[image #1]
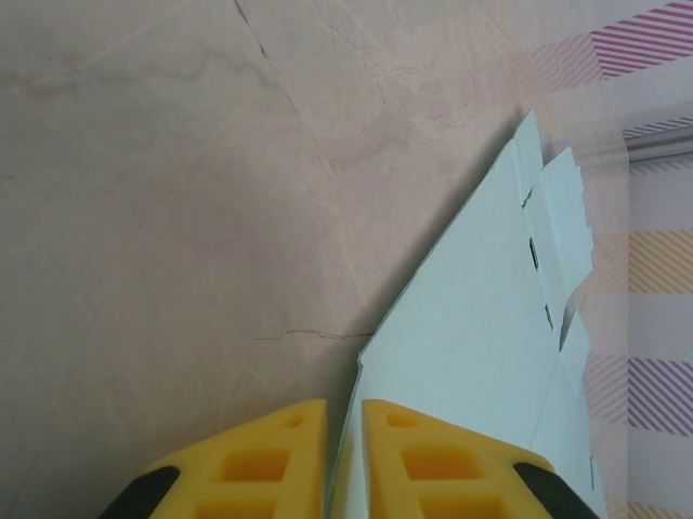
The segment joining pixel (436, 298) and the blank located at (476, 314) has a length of 35 mm.
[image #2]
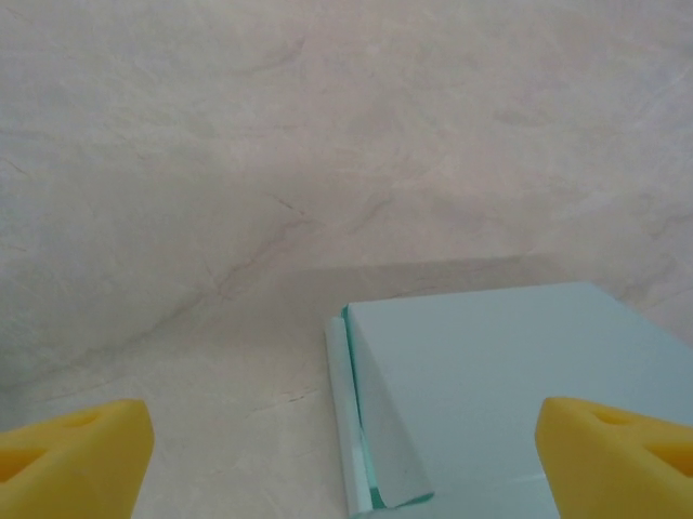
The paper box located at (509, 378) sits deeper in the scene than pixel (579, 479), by 94 mm.
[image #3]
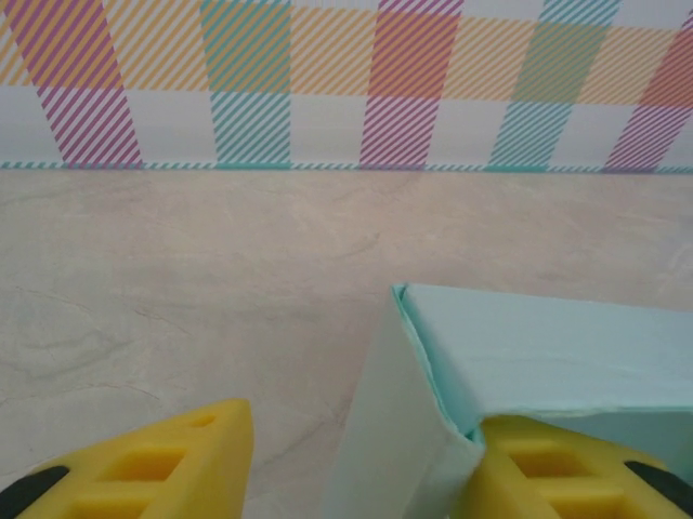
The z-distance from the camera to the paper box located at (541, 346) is 82 mm.
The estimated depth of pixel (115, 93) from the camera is 447 mm.
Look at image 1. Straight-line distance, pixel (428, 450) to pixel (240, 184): 63 mm.
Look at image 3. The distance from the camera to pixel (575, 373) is 76 mm.
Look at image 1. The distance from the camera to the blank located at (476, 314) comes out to 175 mm.
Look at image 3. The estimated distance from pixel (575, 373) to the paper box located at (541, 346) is 8 mm.
